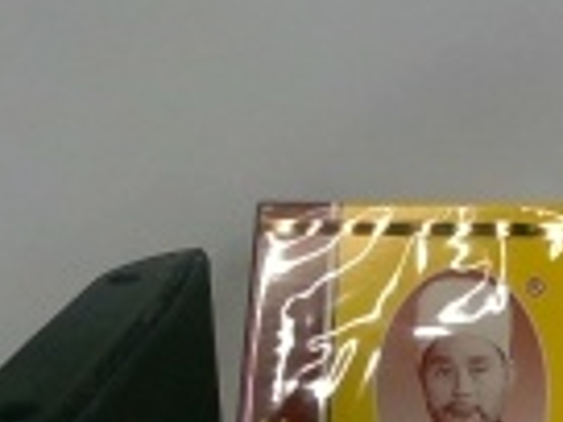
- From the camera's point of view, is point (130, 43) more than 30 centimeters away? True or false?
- False.
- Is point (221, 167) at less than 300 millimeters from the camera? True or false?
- True.
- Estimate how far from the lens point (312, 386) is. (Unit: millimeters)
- It's roughly 118 millimeters from the lens.
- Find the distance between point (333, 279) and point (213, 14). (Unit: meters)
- Around 0.072 meters.
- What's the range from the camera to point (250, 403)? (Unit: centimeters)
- Close to 11.8 centimeters.
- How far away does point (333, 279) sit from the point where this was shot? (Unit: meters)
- About 0.124 meters from the camera.
